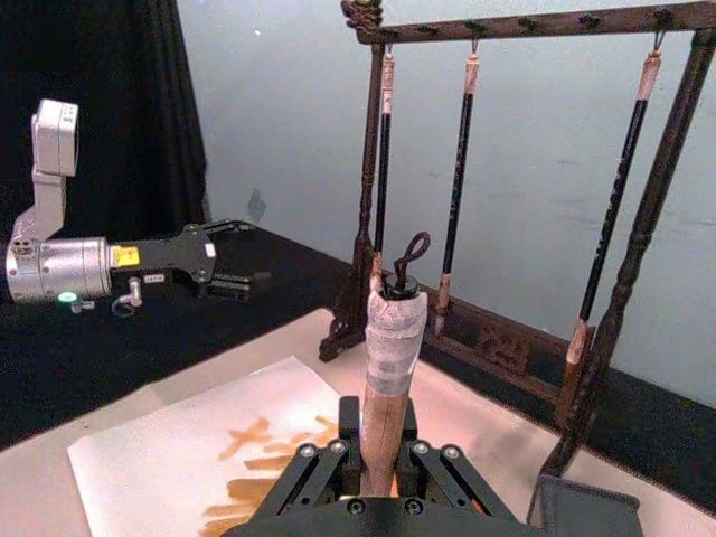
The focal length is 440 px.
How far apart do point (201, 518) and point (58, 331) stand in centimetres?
36.9

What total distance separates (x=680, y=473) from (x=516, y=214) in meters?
0.306

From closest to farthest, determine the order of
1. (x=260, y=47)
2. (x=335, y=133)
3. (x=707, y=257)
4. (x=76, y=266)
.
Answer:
(x=76, y=266) < (x=707, y=257) < (x=335, y=133) < (x=260, y=47)

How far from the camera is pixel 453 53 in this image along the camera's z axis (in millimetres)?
538

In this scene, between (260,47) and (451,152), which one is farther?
(260,47)

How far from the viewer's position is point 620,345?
499 mm

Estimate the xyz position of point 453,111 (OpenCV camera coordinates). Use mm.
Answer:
(125, -202, 562)

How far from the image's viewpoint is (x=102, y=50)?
0.856 m

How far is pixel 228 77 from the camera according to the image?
34.47 inches

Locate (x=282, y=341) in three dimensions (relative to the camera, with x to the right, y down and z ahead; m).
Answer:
(-0.089, 0.089, 0.540)

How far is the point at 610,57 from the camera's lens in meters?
0.426

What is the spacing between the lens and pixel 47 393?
17.75 inches

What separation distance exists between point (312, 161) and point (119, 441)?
0.534 metres

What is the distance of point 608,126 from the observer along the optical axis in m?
0.445

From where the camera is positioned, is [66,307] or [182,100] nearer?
[66,307]

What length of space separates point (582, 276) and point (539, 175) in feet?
0.419

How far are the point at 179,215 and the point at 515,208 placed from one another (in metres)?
0.786

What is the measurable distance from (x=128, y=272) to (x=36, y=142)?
0.466 feet

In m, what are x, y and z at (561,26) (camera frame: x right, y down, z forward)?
(0.138, -0.163, 0.293)

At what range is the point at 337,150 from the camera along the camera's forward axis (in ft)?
2.386

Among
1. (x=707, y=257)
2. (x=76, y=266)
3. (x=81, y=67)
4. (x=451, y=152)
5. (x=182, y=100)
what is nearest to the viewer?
(x=76, y=266)

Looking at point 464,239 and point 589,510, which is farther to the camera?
point 464,239

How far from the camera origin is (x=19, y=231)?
0.362m
